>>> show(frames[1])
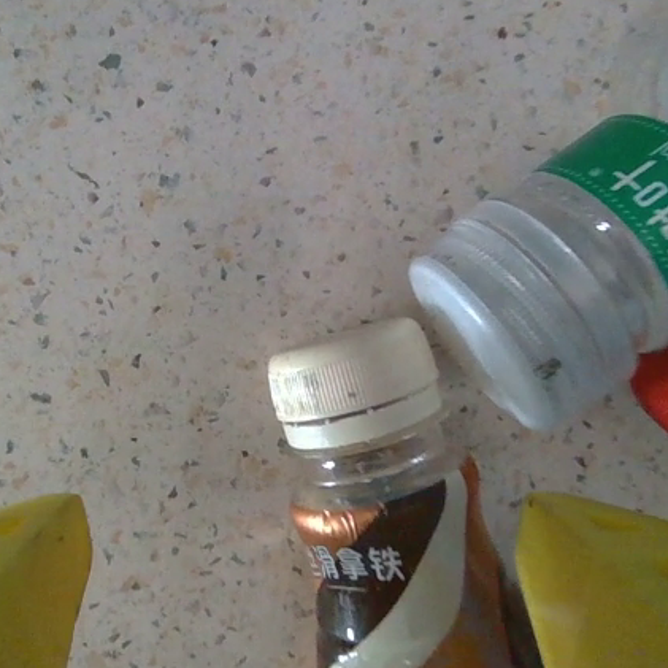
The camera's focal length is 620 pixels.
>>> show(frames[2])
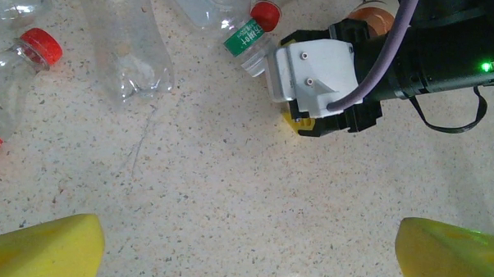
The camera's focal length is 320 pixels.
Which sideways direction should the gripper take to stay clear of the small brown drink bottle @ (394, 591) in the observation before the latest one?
Left.

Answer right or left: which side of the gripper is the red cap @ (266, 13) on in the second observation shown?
Right.

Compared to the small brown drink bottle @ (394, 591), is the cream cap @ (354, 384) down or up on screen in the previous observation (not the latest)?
Up.

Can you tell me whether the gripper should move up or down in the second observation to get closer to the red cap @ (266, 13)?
Up.

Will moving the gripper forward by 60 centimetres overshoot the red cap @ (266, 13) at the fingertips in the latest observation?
Yes.

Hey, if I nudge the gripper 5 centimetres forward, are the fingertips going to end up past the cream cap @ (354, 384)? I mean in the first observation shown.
Yes.

